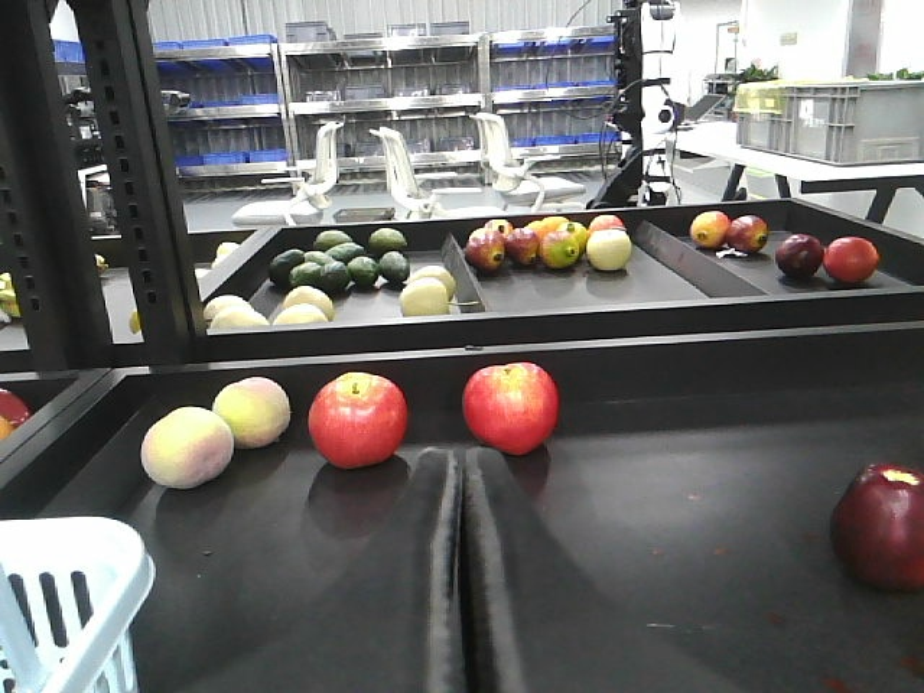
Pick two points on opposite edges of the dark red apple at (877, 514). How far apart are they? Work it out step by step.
Actual size ≈ 8.5 cm
Edge pixels: (877, 464), (877, 588)
Apparent size = 588 - 464 = 124 px
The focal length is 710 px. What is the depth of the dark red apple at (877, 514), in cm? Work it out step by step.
Distance = focal length * actual size / apparent size = 710 * 8.5 / 124 = 48.7 cm
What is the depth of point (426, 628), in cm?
6.8
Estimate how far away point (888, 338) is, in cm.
81.0
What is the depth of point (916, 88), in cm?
195.6
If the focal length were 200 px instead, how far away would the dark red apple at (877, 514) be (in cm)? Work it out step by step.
Distance = focal length * actual size / apparent size = 200 * 8.5 / 124 = 13.7 cm
